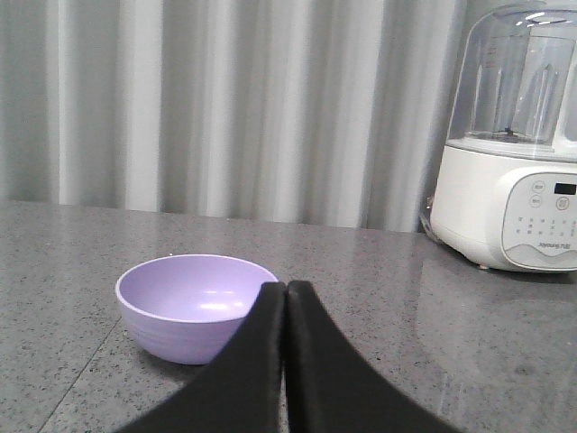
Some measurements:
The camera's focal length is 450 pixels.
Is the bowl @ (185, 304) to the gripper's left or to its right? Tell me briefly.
To line up with the bowl @ (185, 304), the gripper must shift left.
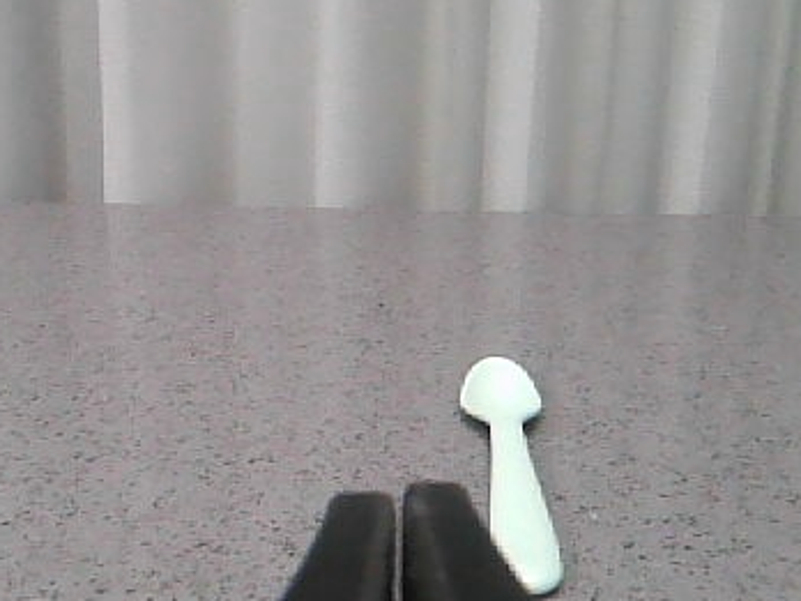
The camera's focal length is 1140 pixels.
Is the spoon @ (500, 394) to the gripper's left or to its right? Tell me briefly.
To line up with the spoon @ (500, 394), the gripper must shift right.
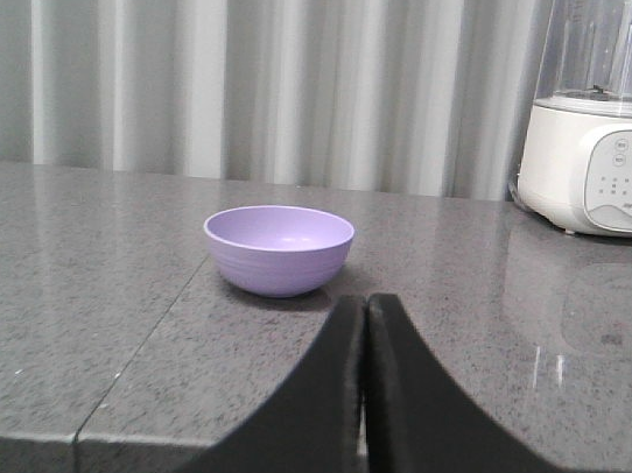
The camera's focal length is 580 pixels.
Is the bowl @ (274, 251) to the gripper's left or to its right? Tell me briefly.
To line up with the bowl @ (274, 251), the gripper must shift left.
